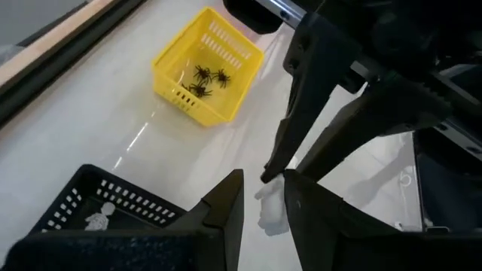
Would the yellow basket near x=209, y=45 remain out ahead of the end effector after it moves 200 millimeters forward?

yes

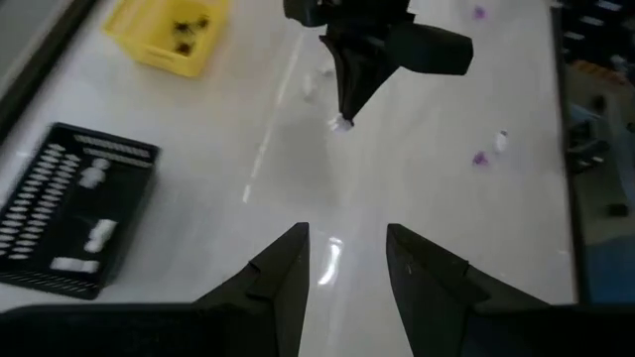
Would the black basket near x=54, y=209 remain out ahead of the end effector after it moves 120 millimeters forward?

yes

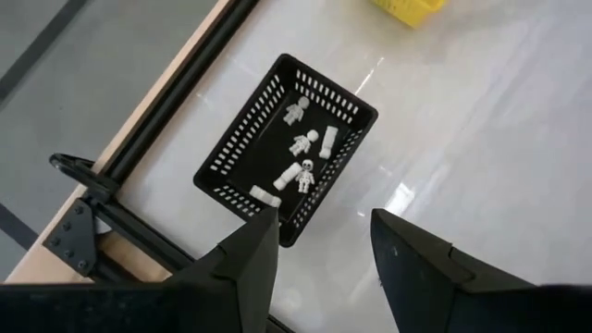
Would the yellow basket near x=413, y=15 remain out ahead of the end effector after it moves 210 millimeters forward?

yes

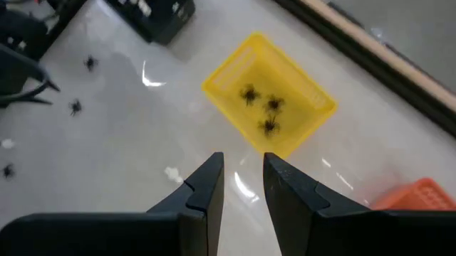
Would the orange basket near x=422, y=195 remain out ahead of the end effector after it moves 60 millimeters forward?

yes

